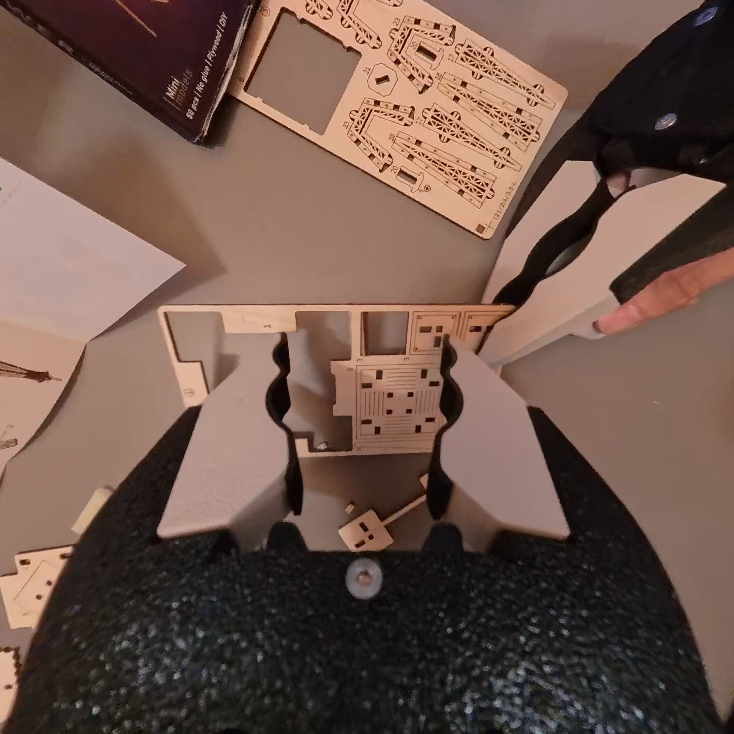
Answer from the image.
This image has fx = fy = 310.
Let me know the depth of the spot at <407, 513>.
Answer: 19.1 centimeters
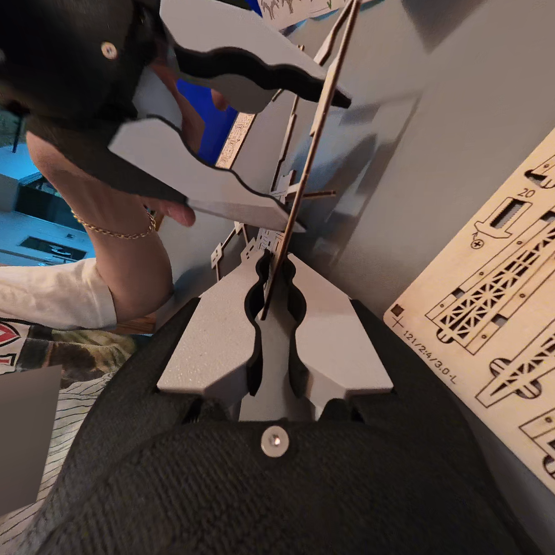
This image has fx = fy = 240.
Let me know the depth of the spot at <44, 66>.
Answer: 9.9 centimeters
